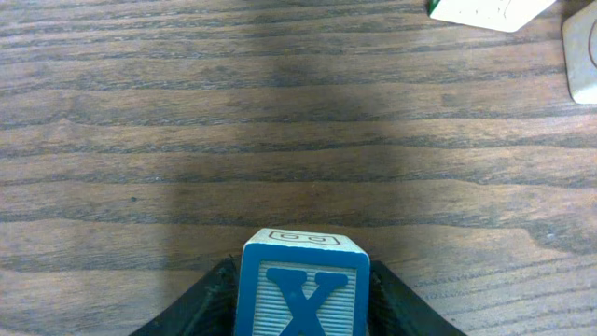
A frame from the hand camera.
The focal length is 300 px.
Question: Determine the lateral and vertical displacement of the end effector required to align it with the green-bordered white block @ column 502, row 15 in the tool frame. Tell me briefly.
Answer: You'd move 6.7 centimetres right and 7.4 centimetres up.

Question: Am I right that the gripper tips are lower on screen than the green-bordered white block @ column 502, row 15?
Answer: Yes.

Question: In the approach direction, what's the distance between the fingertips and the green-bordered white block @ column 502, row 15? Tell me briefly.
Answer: The green-bordered white block @ column 502, row 15 is 3.9 centimetres ahead.

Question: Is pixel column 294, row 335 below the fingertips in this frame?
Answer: Yes.

